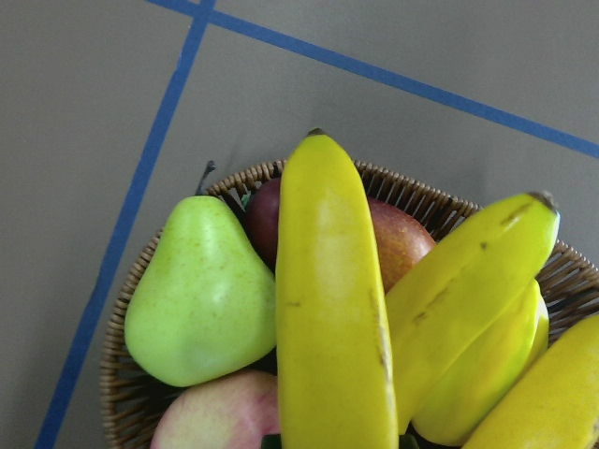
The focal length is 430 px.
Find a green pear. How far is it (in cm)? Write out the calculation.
Pixel: (202, 289)
Edges: (125, 341), (258, 255)
Size in pixels = sqrt((258 - 125)**2 + (341 - 255)**2) = 158 px
Real size ~ 6.9 cm
Depth = focal length * real size / size in pixels = 430 * 6.9 / 158 = 18.8 cm
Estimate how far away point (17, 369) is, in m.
0.270
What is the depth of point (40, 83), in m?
0.297
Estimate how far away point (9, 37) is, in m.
0.299
